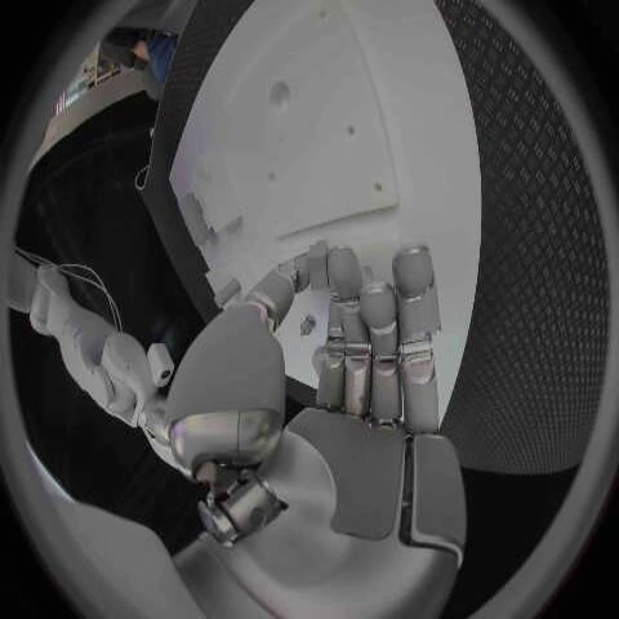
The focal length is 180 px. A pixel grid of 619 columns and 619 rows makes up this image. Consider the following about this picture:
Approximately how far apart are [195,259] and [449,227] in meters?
0.413

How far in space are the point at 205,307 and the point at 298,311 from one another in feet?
1.289

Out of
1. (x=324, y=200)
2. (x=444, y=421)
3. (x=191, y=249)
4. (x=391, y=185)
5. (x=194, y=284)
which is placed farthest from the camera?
(x=194, y=284)

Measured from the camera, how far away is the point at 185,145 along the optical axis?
6.03 inches

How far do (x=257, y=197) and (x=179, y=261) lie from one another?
39.6cm

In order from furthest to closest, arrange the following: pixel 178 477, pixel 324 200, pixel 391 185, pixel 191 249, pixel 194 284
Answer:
pixel 178 477 > pixel 194 284 > pixel 191 249 > pixel 324 200 > pixel 391 185

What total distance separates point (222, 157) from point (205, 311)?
42.9cm

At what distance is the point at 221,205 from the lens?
5.94 inches

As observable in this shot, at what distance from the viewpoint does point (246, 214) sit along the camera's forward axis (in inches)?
6.41

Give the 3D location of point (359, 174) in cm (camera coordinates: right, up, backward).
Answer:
(2.8, 6.4, -9.2)

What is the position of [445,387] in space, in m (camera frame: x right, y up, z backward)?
(0.135, -0.064, -0.142)

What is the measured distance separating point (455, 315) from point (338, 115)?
0.133 m

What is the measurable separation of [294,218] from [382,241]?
6.9 cm

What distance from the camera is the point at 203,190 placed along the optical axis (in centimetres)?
15.9

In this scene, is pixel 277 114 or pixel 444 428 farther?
pixel 444 428

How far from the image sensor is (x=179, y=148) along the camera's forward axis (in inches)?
6.33

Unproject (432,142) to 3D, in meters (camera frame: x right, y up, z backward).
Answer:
(0.065, 0.072, -0.065)

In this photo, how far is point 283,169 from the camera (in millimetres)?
116

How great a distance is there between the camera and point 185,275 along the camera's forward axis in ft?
1.395

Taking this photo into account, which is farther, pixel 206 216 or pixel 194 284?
pixel 194 284

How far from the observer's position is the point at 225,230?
19.9cm

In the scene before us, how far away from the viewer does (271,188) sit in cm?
13.0

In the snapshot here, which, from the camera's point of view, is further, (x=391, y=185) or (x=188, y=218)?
(x=188, y=218)
